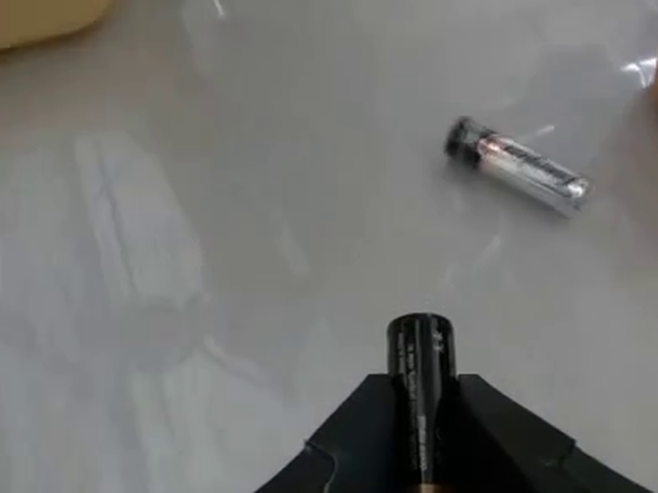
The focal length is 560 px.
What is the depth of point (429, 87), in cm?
21.2
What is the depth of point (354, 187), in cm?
19.2
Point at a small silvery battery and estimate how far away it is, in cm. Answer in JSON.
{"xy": [517, 164], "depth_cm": 19.2}
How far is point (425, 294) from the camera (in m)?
0.173
